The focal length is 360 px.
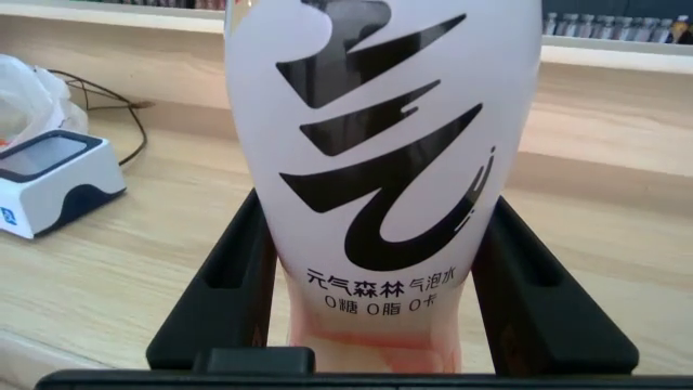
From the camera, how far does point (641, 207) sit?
0.45m

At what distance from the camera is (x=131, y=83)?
74.2cm

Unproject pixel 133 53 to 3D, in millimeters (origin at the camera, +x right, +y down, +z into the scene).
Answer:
(-417, -285, 701)

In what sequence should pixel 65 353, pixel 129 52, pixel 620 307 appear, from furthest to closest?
pixel 129 52, pixel 620 307, pixel 65 353

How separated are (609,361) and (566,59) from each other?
0.43 metres

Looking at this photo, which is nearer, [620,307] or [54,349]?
[54,349]

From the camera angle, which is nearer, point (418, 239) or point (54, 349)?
point (418, 239)

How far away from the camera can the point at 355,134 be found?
2.51 inches

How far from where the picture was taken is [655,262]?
36.7 centimetres

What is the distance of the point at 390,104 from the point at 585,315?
5.8cm

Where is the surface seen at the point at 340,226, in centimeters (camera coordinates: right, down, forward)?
(-0.1, 0.6, 7.5)

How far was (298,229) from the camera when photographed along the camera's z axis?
0.08 metres

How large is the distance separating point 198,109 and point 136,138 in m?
0.14

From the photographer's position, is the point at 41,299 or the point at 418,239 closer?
the point at 418,239

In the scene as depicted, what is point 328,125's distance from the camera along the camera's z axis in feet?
0.21

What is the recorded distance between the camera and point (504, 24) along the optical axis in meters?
0.06

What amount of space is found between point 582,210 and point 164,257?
0.48 metres

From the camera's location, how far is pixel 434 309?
93 mm

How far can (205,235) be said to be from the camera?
0.38 m

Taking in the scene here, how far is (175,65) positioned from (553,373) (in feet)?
2.55

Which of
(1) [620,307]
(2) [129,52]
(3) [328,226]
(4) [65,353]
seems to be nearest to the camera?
(3) [328,226]

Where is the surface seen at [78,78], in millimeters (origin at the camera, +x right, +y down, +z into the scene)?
(-585, -262, 777)

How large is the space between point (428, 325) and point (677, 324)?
0.35 metres
